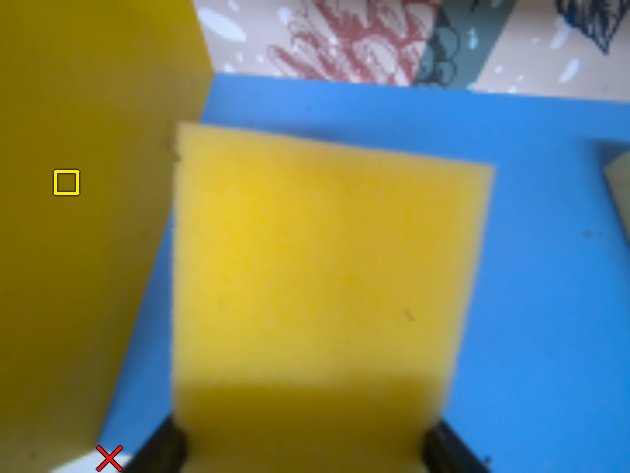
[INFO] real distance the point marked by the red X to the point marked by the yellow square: 97 millimetres
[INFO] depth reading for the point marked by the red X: 99 millimetres
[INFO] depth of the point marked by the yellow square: 77 millimetres
